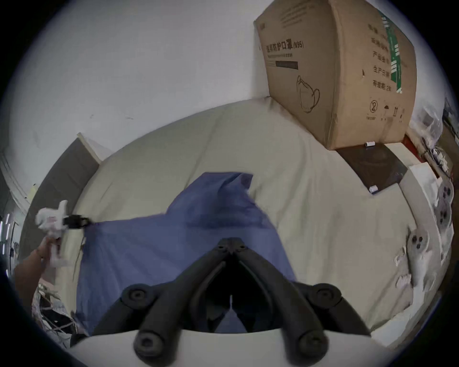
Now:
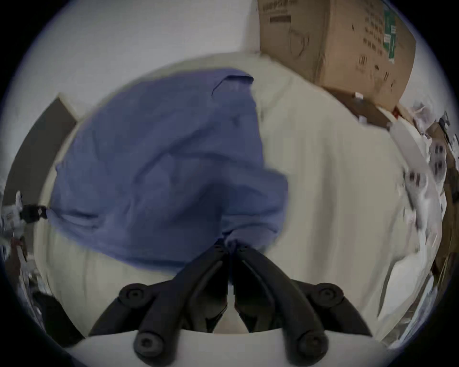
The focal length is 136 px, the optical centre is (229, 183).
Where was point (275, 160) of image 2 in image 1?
hidden
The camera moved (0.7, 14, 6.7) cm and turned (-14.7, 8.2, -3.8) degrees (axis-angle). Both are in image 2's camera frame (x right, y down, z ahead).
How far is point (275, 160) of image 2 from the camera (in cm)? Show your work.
Match in image 1: hidden, so can't triangulate
Depth ≈ 12.4 cm
